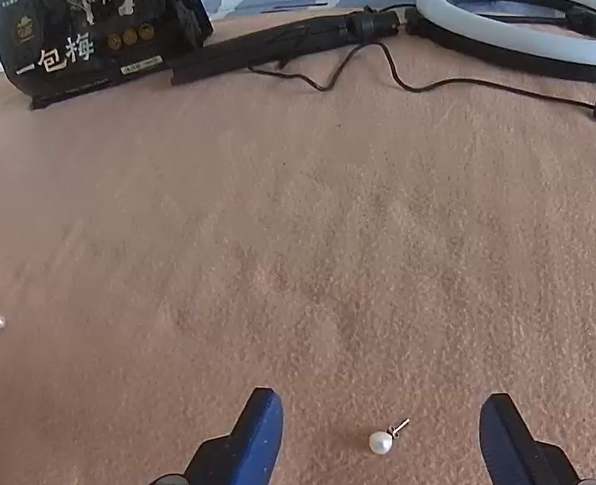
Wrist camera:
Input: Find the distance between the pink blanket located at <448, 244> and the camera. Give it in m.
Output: 0.223m.
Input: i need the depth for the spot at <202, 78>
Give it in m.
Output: 0.399m.
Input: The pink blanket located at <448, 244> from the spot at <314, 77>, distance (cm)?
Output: 20.5cm.
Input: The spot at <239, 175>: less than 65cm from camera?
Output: Yep.
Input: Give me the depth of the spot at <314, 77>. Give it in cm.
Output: 36.3cm.
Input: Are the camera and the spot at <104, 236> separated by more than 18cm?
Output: Yep.
